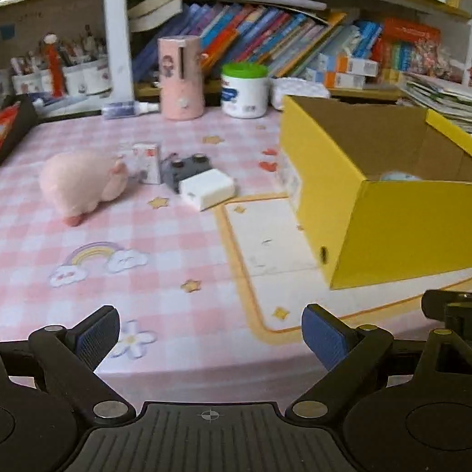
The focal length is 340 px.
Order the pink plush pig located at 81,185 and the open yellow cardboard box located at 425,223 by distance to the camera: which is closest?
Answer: the open yellow cardboard box
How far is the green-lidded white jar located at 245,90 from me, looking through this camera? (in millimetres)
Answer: 622 mm
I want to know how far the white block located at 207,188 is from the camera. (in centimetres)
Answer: 40.4 cm
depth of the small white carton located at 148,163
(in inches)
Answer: 17.3 in
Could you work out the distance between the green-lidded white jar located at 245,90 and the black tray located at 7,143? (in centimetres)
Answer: 47.3 cm
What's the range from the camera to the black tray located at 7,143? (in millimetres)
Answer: 555 mm
